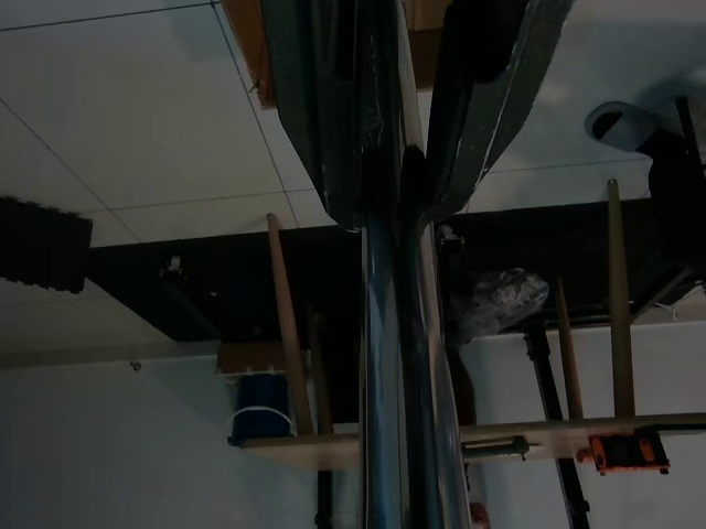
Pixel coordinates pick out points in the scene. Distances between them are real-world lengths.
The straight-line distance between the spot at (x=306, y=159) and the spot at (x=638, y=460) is 1.195 m.
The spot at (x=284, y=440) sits 1.002 m from the camera.
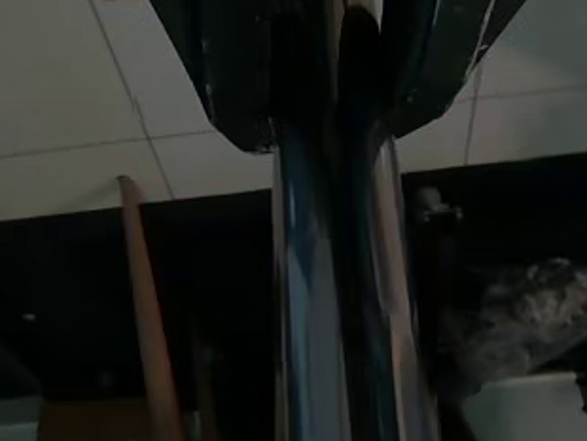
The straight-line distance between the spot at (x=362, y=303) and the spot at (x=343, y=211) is 0.011 m.
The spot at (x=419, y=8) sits 0.079 m from the camera.
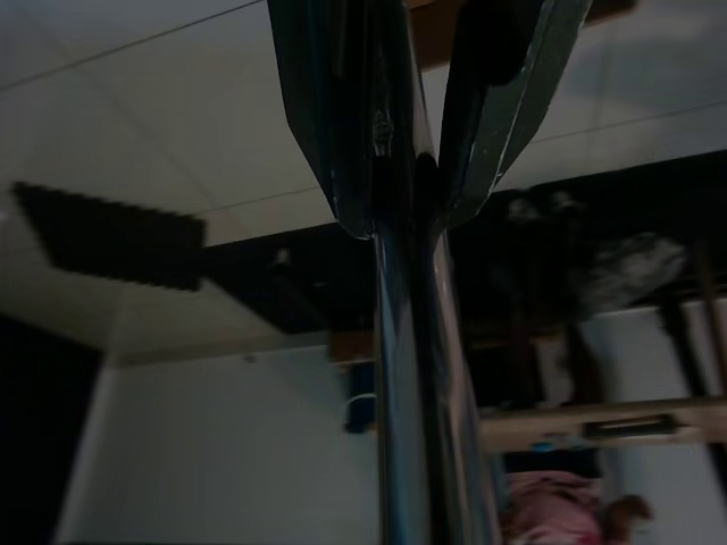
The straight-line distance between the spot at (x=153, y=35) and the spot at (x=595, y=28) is 0.868 m.
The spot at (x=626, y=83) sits 0.985 m from the camera.
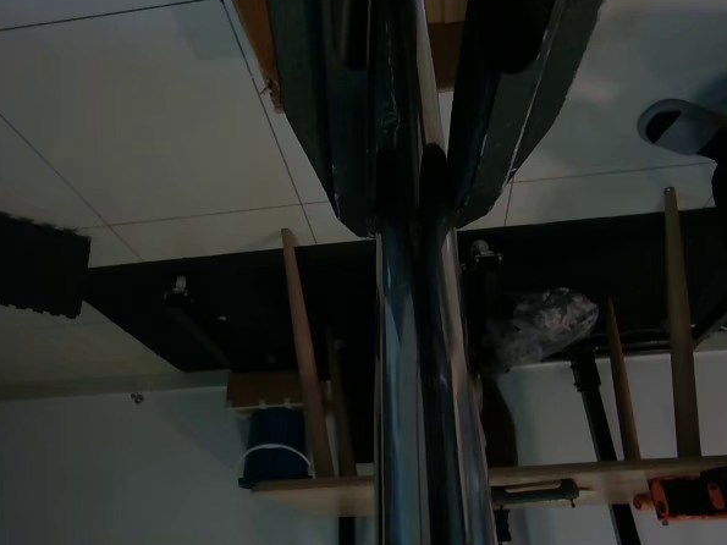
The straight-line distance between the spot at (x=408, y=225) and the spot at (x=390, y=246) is 0.005 m.
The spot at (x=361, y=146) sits 0.078 m from the camera.
